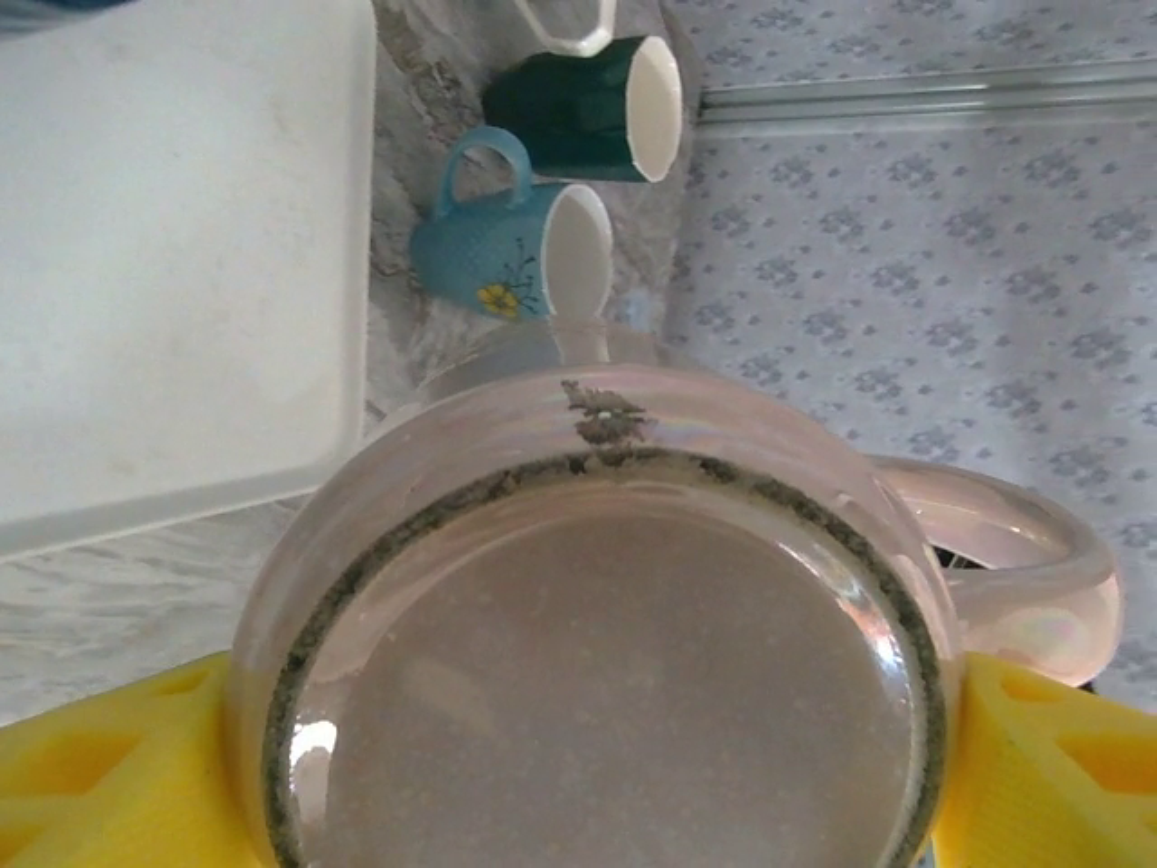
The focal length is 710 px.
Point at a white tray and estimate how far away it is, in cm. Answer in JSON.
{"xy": [187, 140], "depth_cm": 29.9}
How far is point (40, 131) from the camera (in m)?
0.253
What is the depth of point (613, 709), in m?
0.075
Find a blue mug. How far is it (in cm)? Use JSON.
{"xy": [525, 252], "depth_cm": 37.4}
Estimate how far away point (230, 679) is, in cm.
7.5
